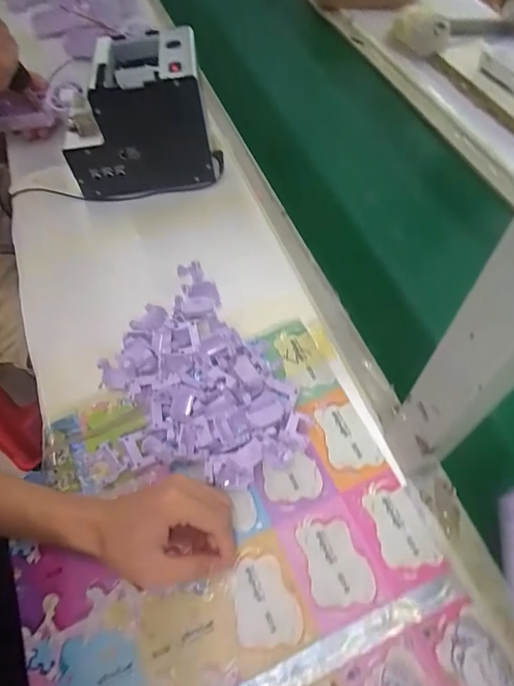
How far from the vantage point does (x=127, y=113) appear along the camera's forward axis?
0.54 metres

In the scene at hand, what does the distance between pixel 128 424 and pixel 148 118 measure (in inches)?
14.52

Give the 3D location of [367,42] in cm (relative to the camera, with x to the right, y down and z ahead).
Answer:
(22.6, -61.0, 92.8)

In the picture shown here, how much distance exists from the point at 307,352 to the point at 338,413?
0.07 metres

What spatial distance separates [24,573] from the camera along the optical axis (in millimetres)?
387

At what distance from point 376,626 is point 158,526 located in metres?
0.19

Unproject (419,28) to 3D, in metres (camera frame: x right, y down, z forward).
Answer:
(0.284, -0.548, 0.795)

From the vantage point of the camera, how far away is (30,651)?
0.36 metres

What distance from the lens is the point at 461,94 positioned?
775 mm

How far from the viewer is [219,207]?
637 millimetres

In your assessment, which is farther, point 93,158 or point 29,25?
point 29,25

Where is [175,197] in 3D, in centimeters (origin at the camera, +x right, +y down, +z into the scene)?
(-11.2, -20.1, 63.1)

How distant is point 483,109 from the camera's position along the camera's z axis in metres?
0.78

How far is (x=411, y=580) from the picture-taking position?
362 millimetres

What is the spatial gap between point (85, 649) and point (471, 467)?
1.731 feet

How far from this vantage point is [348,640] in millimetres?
342

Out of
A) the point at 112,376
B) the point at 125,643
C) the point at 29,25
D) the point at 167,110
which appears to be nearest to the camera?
the point at 125,643

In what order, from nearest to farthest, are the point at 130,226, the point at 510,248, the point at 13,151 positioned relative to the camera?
the point at 510,248 → the point at 130,226 → the point at 13,151

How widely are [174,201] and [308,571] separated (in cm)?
49.2

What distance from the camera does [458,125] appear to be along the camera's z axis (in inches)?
32.67

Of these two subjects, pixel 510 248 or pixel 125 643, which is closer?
pixel 510 248

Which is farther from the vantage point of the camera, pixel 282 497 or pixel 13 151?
pixel 13 151

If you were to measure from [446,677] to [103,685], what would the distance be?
256mm
